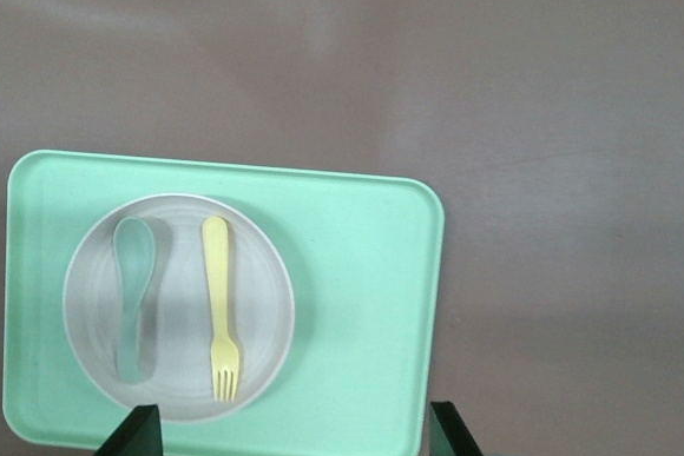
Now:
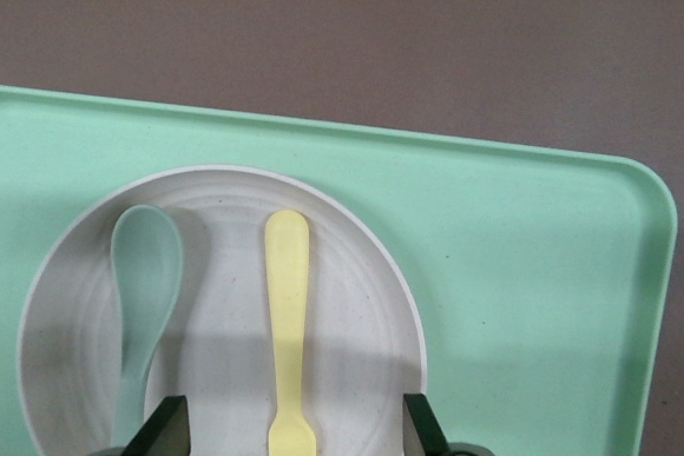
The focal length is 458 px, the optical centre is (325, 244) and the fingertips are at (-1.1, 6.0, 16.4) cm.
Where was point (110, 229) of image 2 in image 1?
[112, 231]
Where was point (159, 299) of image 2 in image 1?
[142, 273]
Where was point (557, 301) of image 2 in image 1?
[380, 265]
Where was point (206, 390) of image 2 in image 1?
[174, 324]
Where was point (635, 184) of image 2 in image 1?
[421, 194]
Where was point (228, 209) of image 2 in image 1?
[181, 217]
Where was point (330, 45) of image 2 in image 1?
[238, 117]
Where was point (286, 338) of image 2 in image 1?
[217, 294]
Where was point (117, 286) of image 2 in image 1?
[118, 265]
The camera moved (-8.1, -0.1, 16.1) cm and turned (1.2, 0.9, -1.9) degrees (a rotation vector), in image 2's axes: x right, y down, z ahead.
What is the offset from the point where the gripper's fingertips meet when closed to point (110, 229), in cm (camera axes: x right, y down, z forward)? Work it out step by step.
Match in image 1: (112, 231)
Lens distortion: small
Without the rotation = (112, 231) rotated by (-1.2, -0.9, 1.9) degrees = (104, 233)
Shift in x = 104 - 110 = -6 px, too small to triangulate
Estimated depth ~ 22.4 cm
Right of the camera = (x - centre x) * depth / focal length = (110 - 325) * 22.4 / 458 = -10.5 cm
Down from the camera = (y - centre y) * depth / focal length = (229 - 244) * 22.4 / 458 = -0.7 cm
Offset = (right, down, depth) - fingertips = (-10.5, -0.7, 22.4) - (-1.1, 6.0, 16.4) = (-9.4, -6.7, 6.0) cm
Between the fingers? no
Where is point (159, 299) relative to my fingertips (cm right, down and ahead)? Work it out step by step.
Match in image 1: (142, 273)
Lens distortion: small
Without the rotation = (142, 273) rotated by (-1.2, -0.9, 1.9) degrees = (132, 277)
Shift in x = 132 - 159 = -27 px
Pixels from centre = 132 - 325 = -193 px
Depth = (focal length * move right - pixels from centre * move ahead) / shift = (458 * (-8.1) - (-193) * 16.1) / (-27) = (-3709.8 - (-3107.3)) / (-27) = -602.5 / (-27) = 22.3 cm
Right of the camera = (x - centre x) * depth / focal length = (159 - 325) * 22.3 / 458 = -8.1 cm
Down from the camera = (y - centre y) * depth / focal length = (299 - 244) * 22.3 / 458 = 2.7 cm
Offset = (right, down, depth) - fingertips = (-8.1, 2.7, 22.3) - (-1.1, 6.0, 16.4) = (-7.0, -3.3, 5.9) cm
Between the fingers? no
